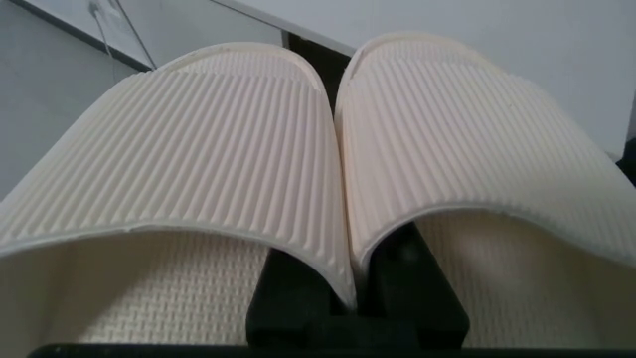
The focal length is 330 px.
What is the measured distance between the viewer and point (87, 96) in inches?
56.22

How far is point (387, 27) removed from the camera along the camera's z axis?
371 millimetres

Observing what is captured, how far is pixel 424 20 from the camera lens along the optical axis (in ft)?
1.210

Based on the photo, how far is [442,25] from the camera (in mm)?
366
